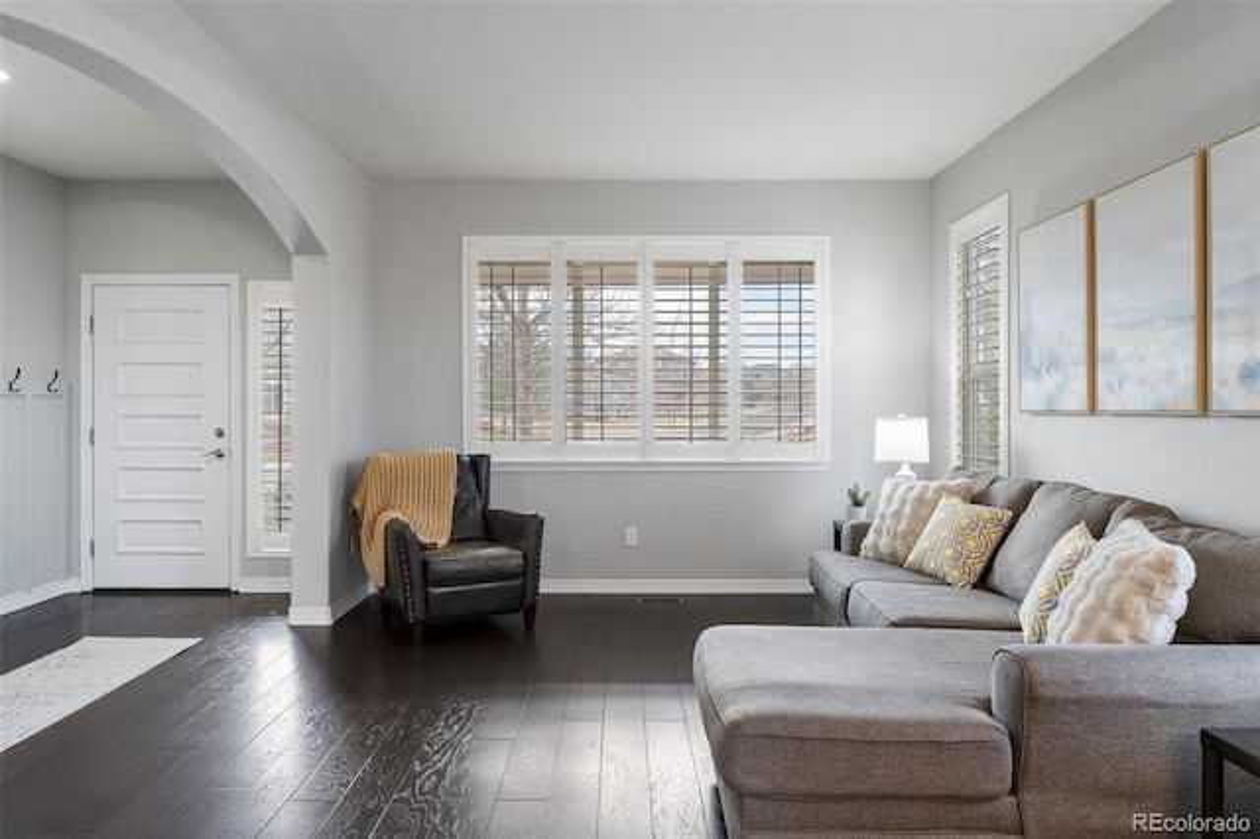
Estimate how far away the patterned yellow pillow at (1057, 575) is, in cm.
256.4
